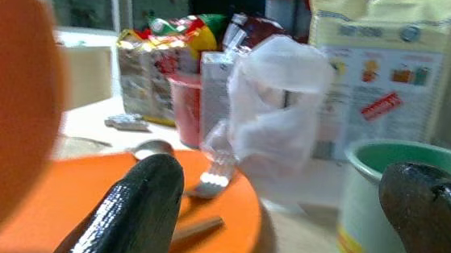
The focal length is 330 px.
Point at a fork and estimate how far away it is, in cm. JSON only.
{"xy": [214, 180], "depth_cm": 29.4}
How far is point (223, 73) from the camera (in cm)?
32.2
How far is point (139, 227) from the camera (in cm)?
6.6
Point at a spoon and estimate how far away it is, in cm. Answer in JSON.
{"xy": [151, 147], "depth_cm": 35.7}
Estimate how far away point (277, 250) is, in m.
0.229
